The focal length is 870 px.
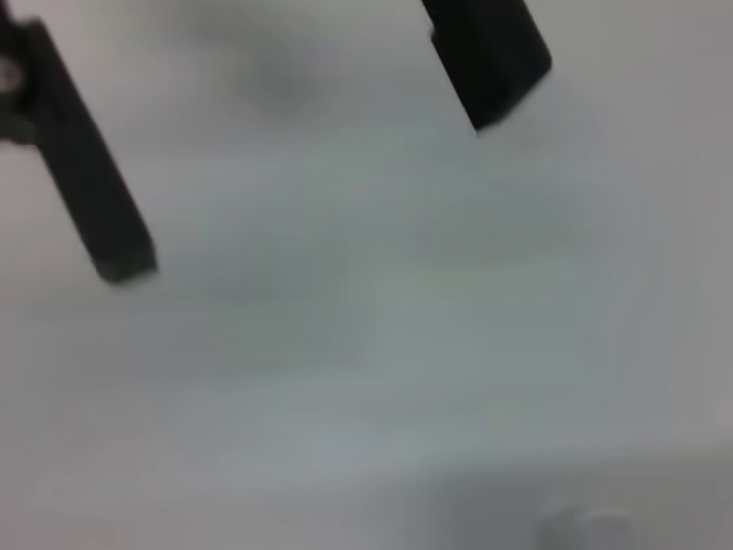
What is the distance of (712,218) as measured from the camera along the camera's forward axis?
0.214 meters

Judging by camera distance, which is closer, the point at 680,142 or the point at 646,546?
the point at 646,546

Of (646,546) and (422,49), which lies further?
(422,49)

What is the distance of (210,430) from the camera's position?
20.5cm

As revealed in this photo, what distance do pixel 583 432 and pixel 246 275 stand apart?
89 mm

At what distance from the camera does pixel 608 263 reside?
0.695 ft

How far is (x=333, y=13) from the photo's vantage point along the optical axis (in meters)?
0.231

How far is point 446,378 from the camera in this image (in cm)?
20.6

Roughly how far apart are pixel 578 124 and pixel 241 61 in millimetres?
89

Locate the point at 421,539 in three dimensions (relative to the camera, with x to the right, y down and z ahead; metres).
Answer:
(0.012, 0.060, 0.197)

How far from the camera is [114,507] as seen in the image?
201 millimetres

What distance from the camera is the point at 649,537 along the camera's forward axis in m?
0.195

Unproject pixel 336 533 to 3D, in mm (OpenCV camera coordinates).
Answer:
(-7, 59, 198)

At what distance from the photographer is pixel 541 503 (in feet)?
0.648

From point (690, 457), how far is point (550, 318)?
0.148 ft

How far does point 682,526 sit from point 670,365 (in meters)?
0.037

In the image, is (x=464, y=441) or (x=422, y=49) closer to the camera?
(x=464, y=441)

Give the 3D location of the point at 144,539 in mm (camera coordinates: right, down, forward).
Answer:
(-50, 60, 199)

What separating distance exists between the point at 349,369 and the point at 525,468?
0.047 meters

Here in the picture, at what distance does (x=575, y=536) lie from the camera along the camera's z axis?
7.68 inches

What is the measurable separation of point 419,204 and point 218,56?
2.59 inches
